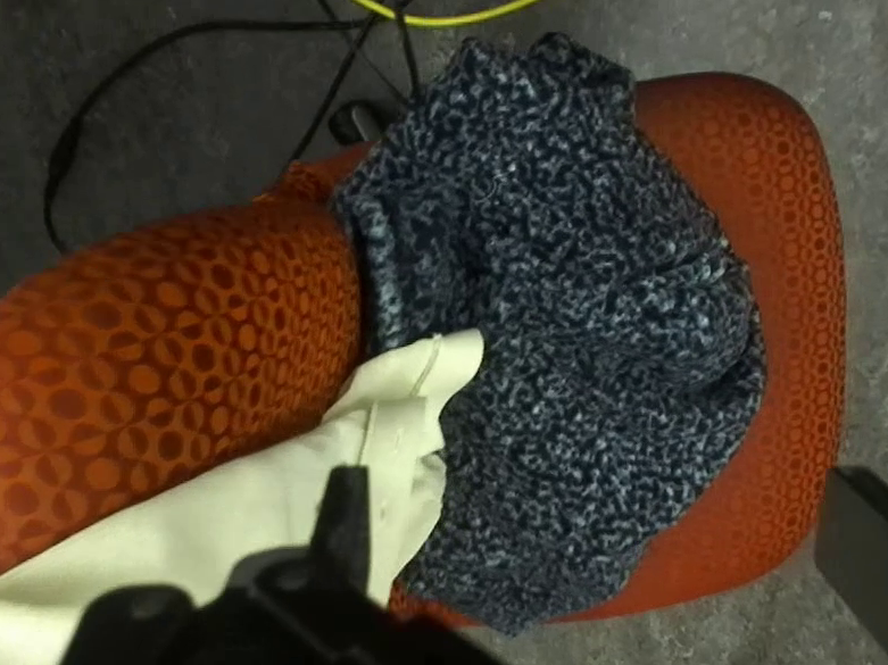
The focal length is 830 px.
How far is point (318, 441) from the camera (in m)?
0.440
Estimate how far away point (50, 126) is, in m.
1.191
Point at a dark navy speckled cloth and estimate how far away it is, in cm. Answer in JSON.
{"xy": [539, 237], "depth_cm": 58.8}
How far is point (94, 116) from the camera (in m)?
1.184
